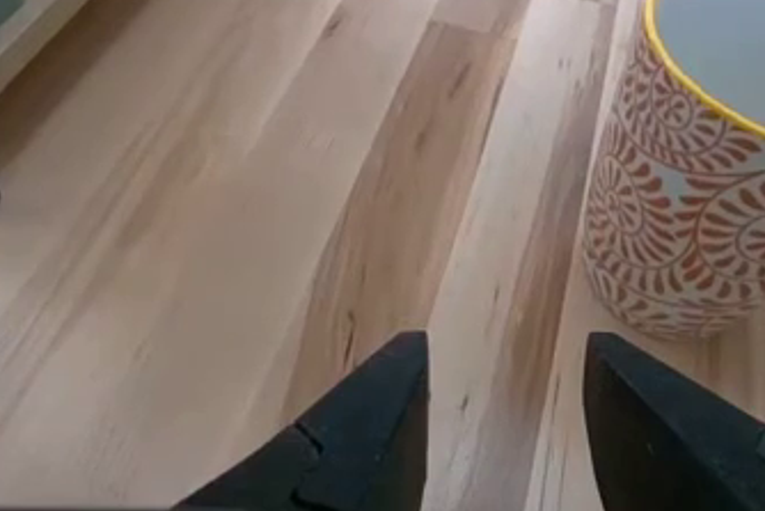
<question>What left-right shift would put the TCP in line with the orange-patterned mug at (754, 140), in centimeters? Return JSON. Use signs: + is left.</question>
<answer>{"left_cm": -6.3}</answer>
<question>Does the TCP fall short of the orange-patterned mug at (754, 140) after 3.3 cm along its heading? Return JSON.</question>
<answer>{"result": true}</answer>
